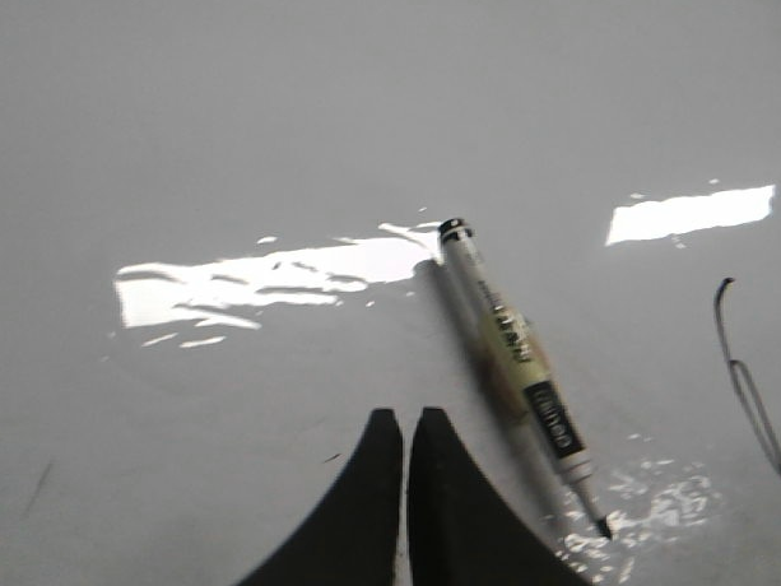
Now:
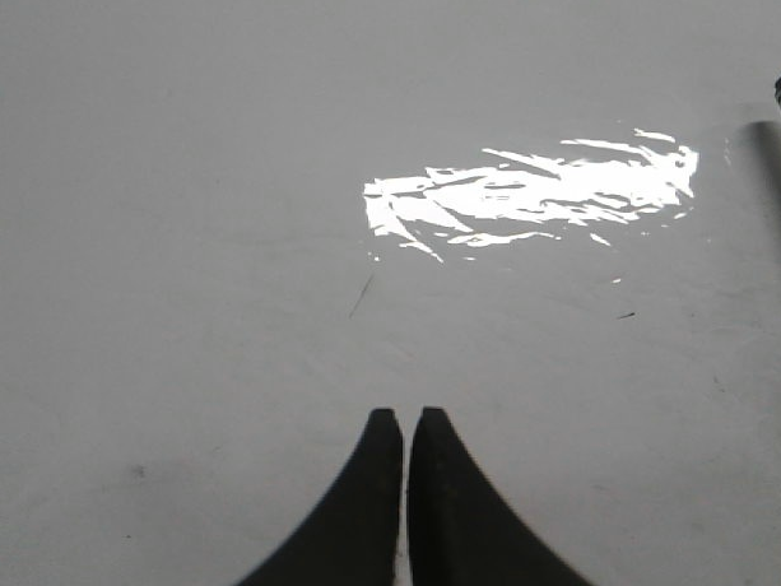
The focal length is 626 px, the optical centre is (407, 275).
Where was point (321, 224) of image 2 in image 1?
out of view
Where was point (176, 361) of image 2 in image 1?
out of view
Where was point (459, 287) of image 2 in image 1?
[153, 462]
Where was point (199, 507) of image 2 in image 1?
out of view
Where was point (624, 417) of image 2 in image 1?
hidden
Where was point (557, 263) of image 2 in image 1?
[258, 418]
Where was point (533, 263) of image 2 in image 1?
[233, 422]
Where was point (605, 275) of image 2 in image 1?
[306, 423]
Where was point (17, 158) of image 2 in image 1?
out of view
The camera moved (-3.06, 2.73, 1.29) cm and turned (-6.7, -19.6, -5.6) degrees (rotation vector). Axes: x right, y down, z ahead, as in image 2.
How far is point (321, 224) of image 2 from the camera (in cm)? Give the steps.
Same point in image 1: out of view, so can't triangulate
Depth by eye ≈ 22.9 cm
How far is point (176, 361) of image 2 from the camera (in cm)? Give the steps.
Same point in image 1: out of view, so can't triangulate
Depth by eye ≈ 20.8 cm
